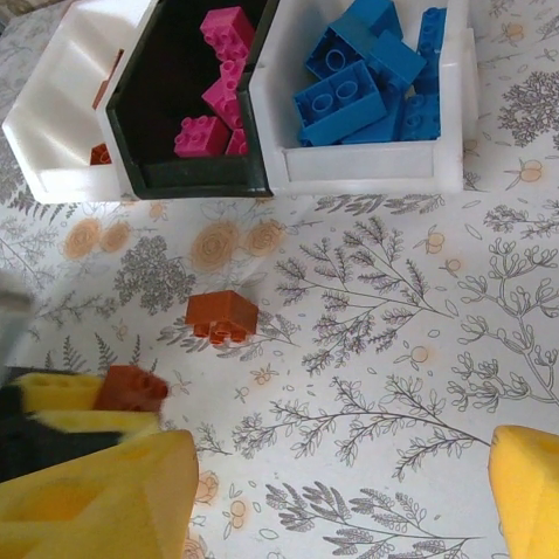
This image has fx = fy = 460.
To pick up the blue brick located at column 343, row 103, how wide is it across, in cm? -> 4.9
